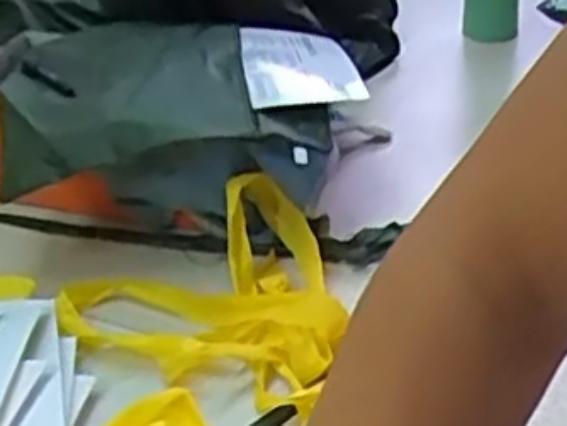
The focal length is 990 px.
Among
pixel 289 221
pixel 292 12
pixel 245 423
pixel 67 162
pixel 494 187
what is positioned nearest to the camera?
pixel 494 187

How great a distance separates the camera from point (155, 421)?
1.951 ft

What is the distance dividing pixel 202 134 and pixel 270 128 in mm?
61

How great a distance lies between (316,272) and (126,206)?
0.643 feet

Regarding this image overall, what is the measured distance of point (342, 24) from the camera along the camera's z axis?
1.324 metres

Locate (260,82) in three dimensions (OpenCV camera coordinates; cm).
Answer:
(-2.1, -12.5, 96.5)

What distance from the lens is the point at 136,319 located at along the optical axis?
2.706 ft

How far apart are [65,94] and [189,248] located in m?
0.187

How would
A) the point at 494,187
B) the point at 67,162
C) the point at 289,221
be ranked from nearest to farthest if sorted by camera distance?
the point at 494,187, the point at 67,162, the point at 289,221

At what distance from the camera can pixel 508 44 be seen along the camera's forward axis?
1.381 metres

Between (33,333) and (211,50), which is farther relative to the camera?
(211,50)

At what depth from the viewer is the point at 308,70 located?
1.046 m

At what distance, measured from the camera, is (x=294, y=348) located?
2.464ft

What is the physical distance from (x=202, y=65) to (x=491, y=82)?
506 mm

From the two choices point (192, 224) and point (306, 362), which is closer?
point (306, 362)

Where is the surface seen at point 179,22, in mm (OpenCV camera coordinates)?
(-109, -201, 1079)

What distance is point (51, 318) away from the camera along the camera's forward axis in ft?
2.651

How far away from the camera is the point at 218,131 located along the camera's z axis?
867 mm

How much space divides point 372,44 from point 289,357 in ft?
2.249

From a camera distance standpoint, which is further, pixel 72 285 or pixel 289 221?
pixel 289 221

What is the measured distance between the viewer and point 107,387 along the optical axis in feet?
2.502

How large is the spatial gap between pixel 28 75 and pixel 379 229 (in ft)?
1.261

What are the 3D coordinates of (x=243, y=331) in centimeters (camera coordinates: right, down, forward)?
(-3.1, 9.3, 77.7)
